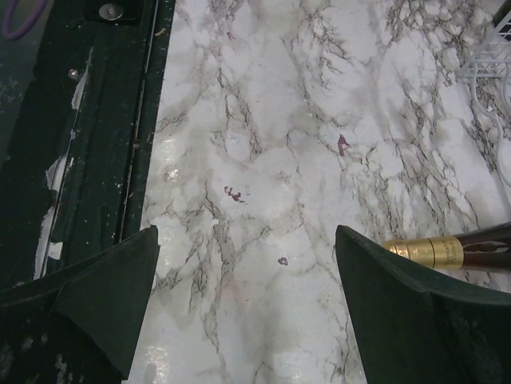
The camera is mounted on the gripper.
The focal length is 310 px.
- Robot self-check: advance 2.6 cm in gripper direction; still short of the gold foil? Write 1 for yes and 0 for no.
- 1
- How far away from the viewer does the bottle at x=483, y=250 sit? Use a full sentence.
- In camera coordinates, the bottle at x=483, y=250 has a depth of 26.9 cm.
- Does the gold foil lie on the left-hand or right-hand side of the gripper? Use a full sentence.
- In this image, the gold foil sits on the gripper's right.
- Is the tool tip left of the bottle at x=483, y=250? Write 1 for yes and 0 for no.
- 1
